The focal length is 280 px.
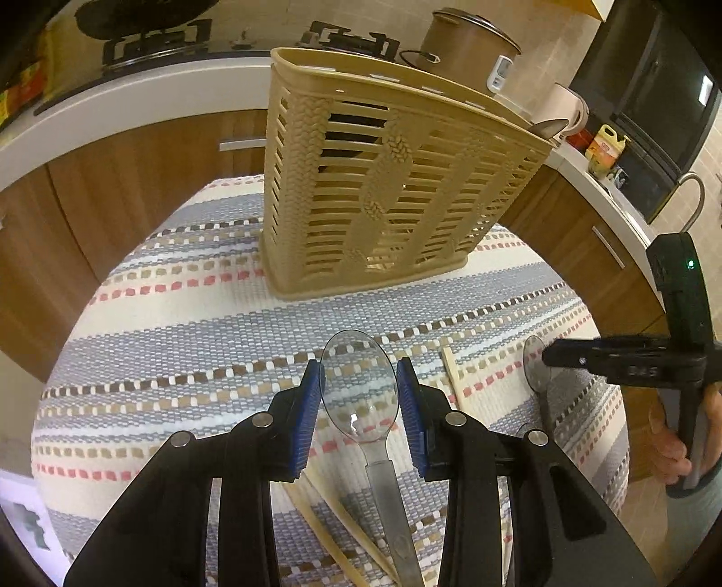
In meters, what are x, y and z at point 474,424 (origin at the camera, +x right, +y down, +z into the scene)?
(0.035, 0.038, 0.073)

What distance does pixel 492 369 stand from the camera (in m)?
0.195

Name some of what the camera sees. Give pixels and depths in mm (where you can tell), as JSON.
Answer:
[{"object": "striped tablecloth", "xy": [181, 325], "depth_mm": 150}, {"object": "clear plastic spoon", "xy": [359, 384]}, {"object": "beige slotted utensil basket", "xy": [384, 190], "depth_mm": 127}]

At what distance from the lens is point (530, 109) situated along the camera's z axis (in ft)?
2.591

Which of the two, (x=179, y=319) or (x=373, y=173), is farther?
(x=179, y=319)

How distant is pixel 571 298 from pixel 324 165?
34.0cm

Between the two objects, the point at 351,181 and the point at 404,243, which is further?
the point at 404,243

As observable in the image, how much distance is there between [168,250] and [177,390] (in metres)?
0.108

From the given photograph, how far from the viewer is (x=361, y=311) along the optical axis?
0.192m

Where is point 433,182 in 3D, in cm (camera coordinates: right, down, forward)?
(3.8, -6.1, 13.2)

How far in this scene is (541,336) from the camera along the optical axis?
0.751ft

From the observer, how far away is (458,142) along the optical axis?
0.364 ft

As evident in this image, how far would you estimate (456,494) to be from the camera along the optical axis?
0.049 m

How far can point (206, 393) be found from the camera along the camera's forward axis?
135 millimetres

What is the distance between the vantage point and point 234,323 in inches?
6.40

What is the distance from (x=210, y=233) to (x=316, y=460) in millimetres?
180

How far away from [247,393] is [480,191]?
0.186 m

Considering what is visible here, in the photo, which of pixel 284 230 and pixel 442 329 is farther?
pixel 442 329
